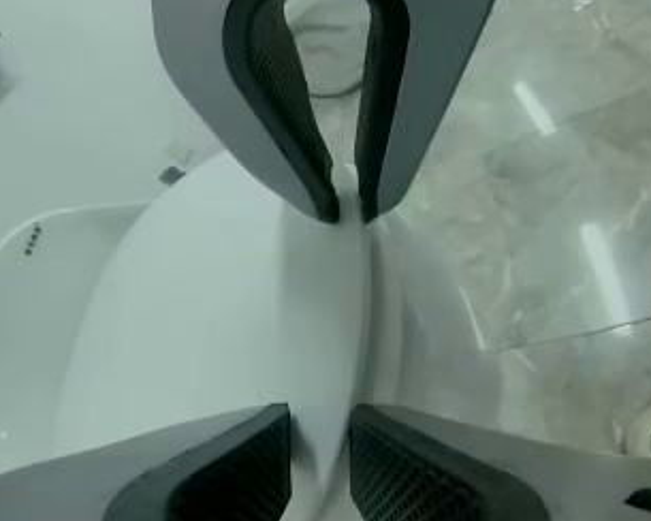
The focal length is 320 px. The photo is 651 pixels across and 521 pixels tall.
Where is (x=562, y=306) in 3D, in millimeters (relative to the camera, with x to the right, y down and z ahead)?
(384, 77, 460)

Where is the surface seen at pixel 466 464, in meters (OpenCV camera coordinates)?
(0.033, 0.048, 0.066)

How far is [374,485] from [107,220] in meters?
0.50

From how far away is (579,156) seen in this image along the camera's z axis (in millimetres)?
508

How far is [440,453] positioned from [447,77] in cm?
10.3

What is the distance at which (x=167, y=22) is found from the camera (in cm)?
7.2

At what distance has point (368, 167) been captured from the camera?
0.11 m

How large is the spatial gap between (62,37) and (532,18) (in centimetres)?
144.0

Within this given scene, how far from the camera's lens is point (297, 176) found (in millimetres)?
109

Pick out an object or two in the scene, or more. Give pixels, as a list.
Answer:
- bowl [7, 327]

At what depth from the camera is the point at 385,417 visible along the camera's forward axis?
0.324ft

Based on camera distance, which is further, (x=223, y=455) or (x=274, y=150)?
(x=274, y=150)

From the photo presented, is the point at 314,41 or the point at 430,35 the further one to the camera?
the point at 314,41

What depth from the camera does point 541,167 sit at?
1.817 ft

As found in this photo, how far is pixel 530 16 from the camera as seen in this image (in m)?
0.70

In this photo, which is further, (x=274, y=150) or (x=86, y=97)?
(x=86, y=97)

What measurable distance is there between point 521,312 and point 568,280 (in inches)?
3.72

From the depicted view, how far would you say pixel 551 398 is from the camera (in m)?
0.41
